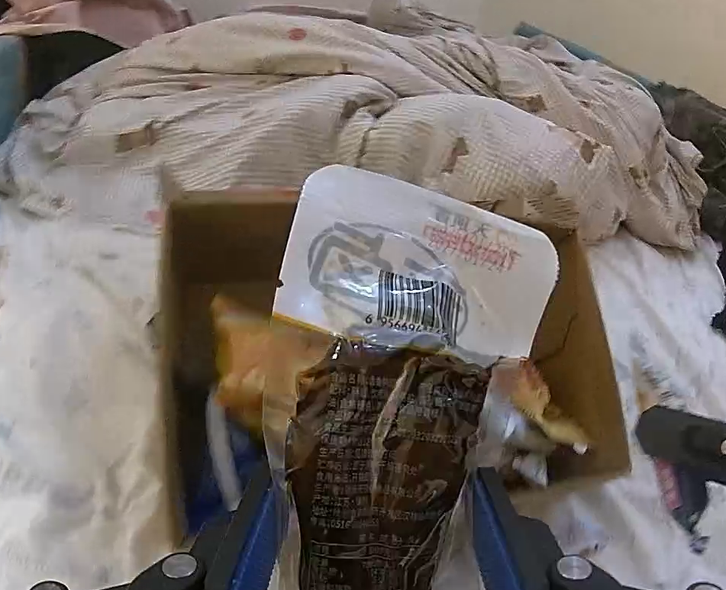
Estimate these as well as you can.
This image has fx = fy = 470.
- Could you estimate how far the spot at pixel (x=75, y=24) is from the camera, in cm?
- ~66.9 cm
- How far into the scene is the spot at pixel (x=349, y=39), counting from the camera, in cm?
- ~64.6 cm
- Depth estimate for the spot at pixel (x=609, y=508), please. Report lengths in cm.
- ~31.0 cm
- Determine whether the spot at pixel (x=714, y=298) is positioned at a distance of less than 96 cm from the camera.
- yes
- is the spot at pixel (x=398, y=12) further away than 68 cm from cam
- yes
